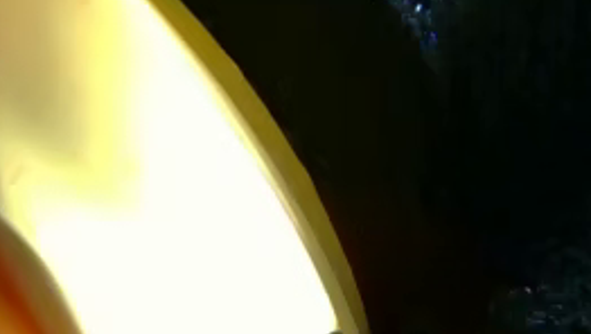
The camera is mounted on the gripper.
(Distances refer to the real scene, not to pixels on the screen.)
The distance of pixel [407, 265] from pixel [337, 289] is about 0.4 inches.
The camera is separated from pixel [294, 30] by 3.5 inches.
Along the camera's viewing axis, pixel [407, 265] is 3.7 inches out.
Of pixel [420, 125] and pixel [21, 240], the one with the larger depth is pixel [21, 240].
